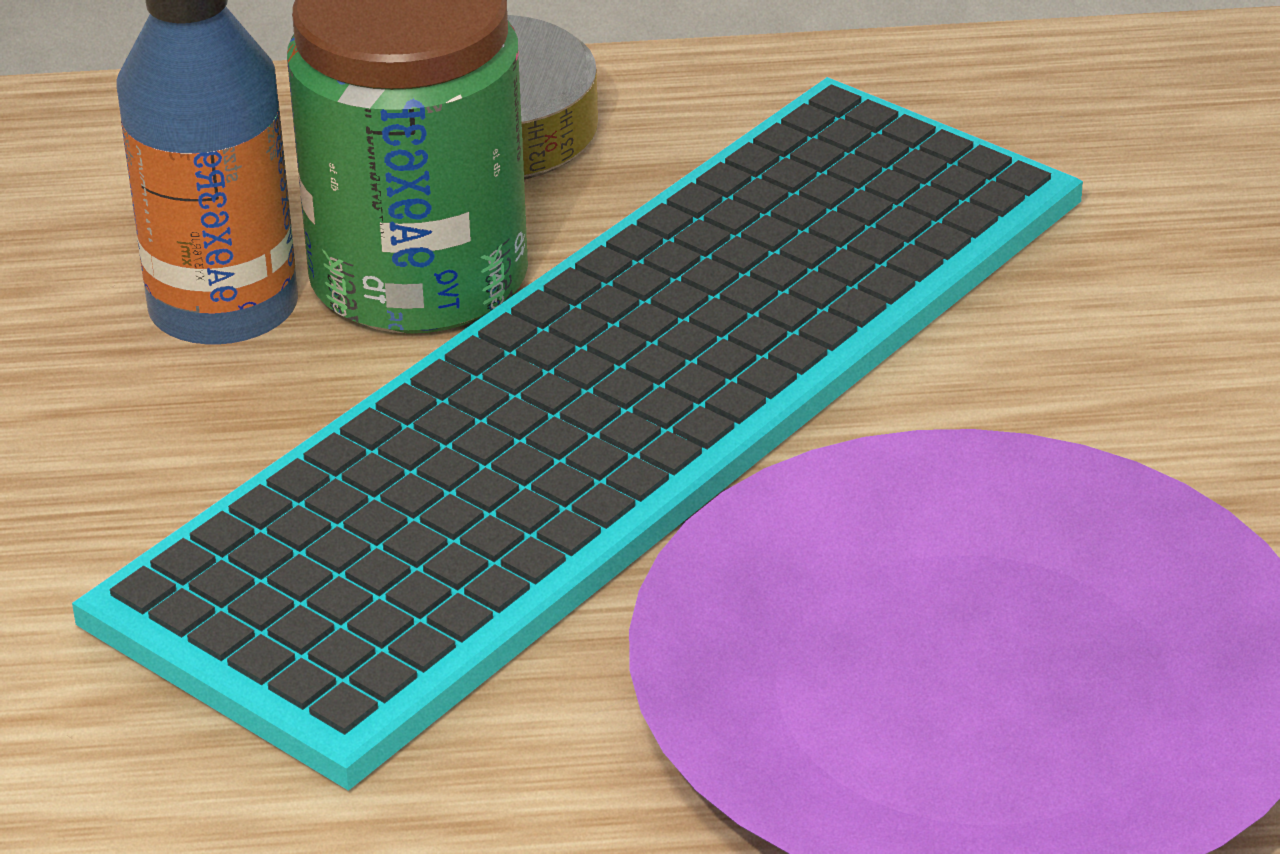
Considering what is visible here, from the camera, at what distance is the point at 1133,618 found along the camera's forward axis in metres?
1.06

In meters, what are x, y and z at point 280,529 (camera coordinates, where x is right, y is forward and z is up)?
(-0.126, 1.085, -0.036)

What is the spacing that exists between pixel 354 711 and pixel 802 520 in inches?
7.09

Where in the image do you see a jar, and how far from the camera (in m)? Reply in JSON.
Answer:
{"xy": [409, 158], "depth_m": 1.147}

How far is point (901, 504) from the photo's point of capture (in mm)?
1099

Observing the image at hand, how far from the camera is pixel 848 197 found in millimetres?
1249

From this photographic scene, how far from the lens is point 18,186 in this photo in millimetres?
1290

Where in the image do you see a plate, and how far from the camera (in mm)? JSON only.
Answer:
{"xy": [967, 652], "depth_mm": 1049}

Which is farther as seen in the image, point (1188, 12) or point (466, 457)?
point (1188, 12)

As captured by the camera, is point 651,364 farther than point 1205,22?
No

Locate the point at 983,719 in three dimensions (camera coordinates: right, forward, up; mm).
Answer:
(114, 1023, -97)

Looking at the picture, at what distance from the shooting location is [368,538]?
108.3 cm

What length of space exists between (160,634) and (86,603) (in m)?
0.03

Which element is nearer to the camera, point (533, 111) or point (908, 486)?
point (908, 486)

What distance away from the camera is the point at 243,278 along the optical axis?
3.888 feet

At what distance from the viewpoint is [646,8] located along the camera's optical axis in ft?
8.96

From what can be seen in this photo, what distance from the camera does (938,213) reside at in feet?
4.05

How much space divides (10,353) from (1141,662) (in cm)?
45.4

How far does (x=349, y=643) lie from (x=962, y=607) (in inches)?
8.30
